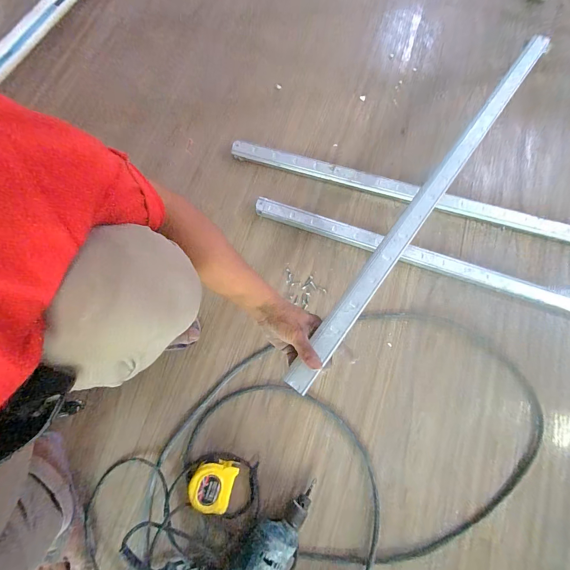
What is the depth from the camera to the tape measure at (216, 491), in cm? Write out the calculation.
Edges: (219, 459), (219, 515)
Actual size across the line of sight ≈ 10.2 cm
Size in pixels = 515 - 459 = 56 px
Focal length ≈ 290 px
Distance from the camera = focal length × actual size / size in pixels = 290 × 10.2 / 56 = 52.8 cm
